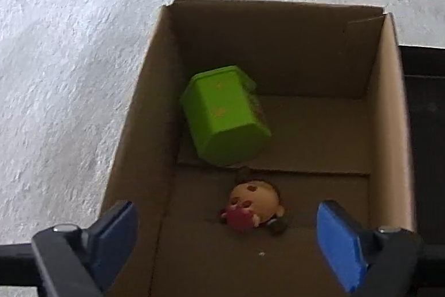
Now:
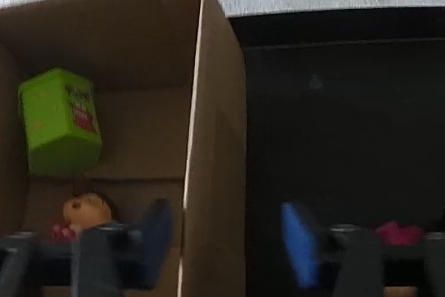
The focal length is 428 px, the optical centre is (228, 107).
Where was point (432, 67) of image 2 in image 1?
out of view
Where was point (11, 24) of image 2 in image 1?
[192, 16]
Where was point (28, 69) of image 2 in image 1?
[190, 62]
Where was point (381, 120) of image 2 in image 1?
out of view
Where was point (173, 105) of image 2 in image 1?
[321, 112]
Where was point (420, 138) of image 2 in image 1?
out of view
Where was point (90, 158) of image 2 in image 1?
[255, 150]
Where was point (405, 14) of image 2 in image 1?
out of view
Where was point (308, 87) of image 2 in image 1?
[427, 110]
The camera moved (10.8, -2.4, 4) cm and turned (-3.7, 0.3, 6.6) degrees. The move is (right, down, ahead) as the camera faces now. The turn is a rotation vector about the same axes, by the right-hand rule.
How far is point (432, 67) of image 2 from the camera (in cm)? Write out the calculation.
Match in image 1: out of view, so can't triangulate
Depth: about 28.0 cm
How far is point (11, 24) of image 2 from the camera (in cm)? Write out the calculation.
Match in image 1: (192, 16)
Lens distortion: too large to triangulate
Depth: about 24.6 cm
